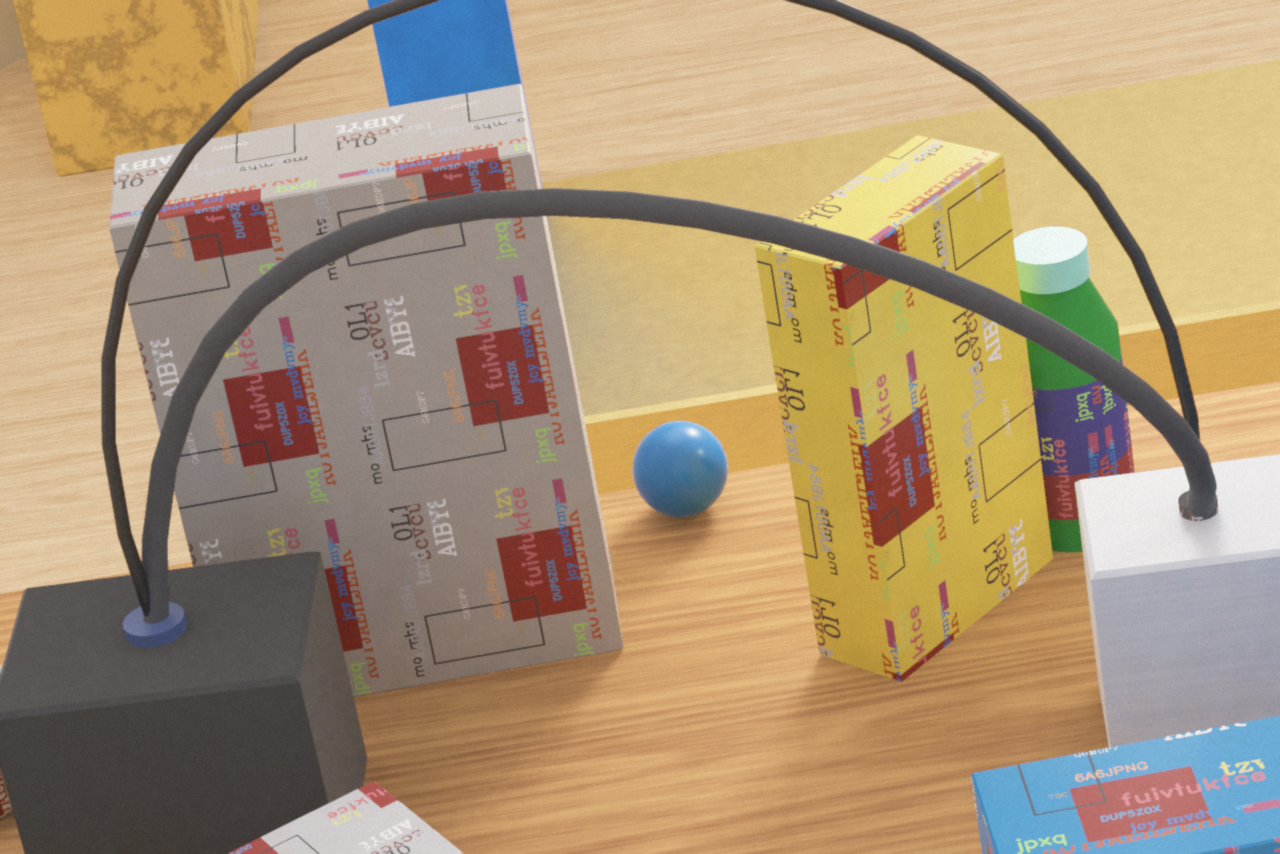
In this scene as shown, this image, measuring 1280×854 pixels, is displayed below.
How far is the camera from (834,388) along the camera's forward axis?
1.438 metres

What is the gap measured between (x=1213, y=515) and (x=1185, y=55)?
8.133 feet

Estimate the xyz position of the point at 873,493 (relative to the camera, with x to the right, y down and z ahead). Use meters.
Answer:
(0.086, 0.024, 1.451)

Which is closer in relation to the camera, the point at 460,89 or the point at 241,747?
the point at 241,747

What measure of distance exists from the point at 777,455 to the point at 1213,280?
335 millimetres

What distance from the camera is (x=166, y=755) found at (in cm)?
139.7

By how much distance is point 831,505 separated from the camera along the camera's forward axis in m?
1.470

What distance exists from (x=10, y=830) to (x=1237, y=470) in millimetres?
480

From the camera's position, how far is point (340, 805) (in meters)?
1.339

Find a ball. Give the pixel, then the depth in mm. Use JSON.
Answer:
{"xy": [680, 469], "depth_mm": 1599}

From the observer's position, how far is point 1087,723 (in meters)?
1.450

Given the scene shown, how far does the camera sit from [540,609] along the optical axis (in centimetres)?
153.1

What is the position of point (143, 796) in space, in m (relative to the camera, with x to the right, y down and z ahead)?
(-0.176, 0.131, 1.406)

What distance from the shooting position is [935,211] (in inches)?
56.71

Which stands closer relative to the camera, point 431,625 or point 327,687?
point 327,687

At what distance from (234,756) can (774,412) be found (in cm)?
142.0

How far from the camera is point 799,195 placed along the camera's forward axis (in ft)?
9.968

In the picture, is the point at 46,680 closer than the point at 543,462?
Yes
